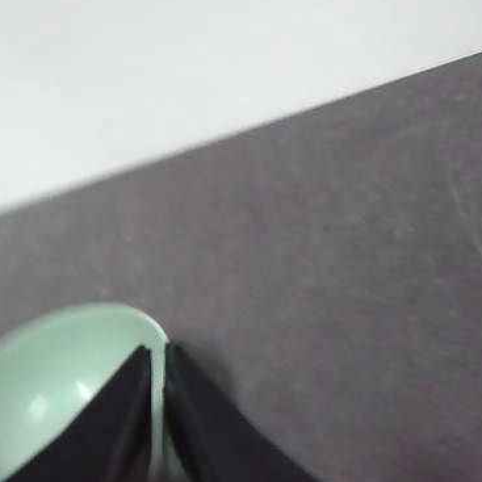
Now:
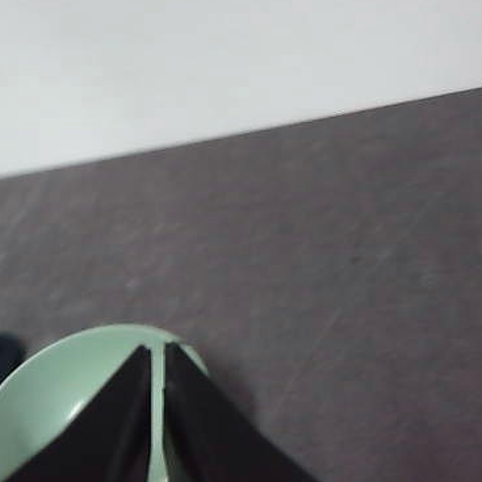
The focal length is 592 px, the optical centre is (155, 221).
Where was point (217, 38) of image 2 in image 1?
[169, 52]
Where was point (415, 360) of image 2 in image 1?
[395, 307]
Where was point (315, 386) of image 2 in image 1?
[293, 349]
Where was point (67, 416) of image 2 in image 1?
[34, 420]
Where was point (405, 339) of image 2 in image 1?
[382, 290]
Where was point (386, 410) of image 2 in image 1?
[369, 358]
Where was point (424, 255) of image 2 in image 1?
[396, 212]
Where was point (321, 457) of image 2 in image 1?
[303, 414]
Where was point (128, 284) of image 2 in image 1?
[99, 291]
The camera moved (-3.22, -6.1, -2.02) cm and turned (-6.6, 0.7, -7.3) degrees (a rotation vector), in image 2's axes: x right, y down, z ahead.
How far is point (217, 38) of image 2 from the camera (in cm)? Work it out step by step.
Match in image 1: (169, 52)
Lens distortion: small
Without the rotation = (169, 52) rotated by (6.6, -0.7, 7.3) degrees = (189, -21)
Disparity in y = -21 - 38 = -59 px
Pixels from centre = -21 - 221 = -242 px
Depth = (focal length × move down - pixels from centre × move ahead) / disparity = (592 × (-6.1) - (-242) × (-2.02)) / (-59) = (-3611.2 - 488.84) / (-59) = -4100.04 / (-59) = 69.5 cm
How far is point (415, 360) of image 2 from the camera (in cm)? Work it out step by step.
Match in image 1: (395, 307)
Lens distortion: small
Without the rotation = (395, 307) rotated by (6.6, -0.7, 7.3) degrees = (375, 267)
Disparity in y = 267 - 360 = -93 px
Pixels from centre = 267 - 221 = 46 px
Depth = (focal length × move down - pixels from centre × move ahead) / disparity = (592 × (-6.1) - 46 × (-2.02)) / (-93) = (-3611.2 - (-92.92)) / (-93) = -3518.28 / (-93) = 37.8 cm
